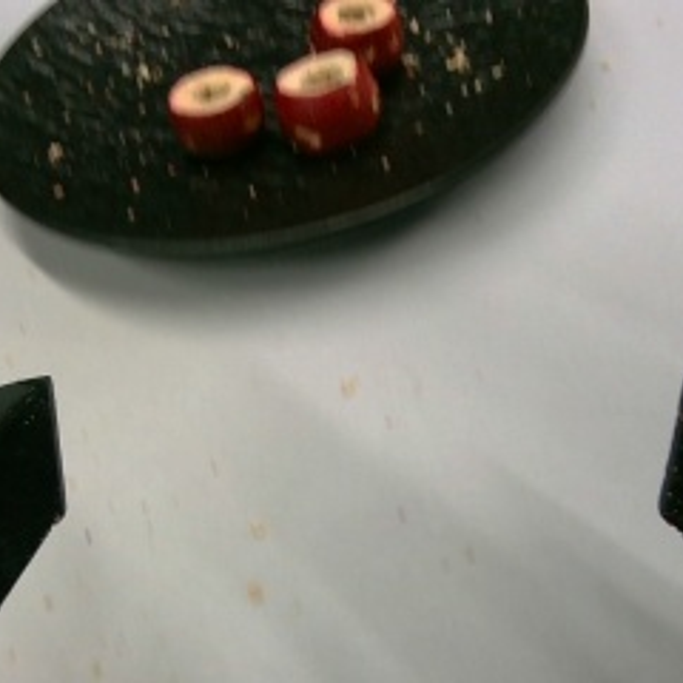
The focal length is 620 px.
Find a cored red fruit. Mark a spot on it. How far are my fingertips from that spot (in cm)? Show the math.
Where the fingertips would meet: at (352, 377), depth ≈ 11.2 cm
Cored red fruit: at (214, 98), depth ≈ 18.7 cm
Forward = object depth - fingertip depth = 18.7 - 11.2 = 7.5 cm
Right of the fingertips ≈ -3.6 cm
Down from the fingertips ≈ -8.0 cm
Distance = √(forward² + right² + down²) = √(7.5² + (-3.6)² + (-8.0)²) = 11.5 cm
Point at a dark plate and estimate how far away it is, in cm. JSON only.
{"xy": [89, 163], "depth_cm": 19.7}
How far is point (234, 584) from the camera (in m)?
0.129
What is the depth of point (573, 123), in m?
0.191
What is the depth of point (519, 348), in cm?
14.9
